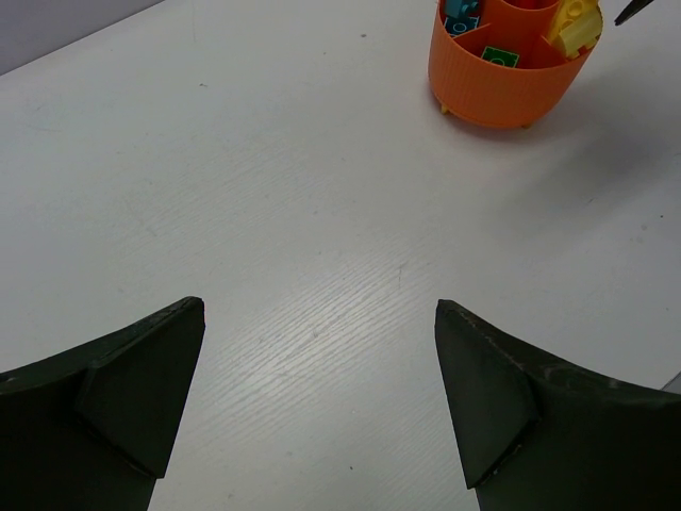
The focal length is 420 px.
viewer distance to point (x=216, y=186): 0.436 m
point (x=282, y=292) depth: 0.387 m
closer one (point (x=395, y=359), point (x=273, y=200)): point (x=395, y=359)
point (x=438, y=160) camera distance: 0.438 m
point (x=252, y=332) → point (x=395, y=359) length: 0.128 m
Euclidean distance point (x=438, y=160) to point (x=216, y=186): 0.234 m
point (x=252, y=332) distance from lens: 0.373 m
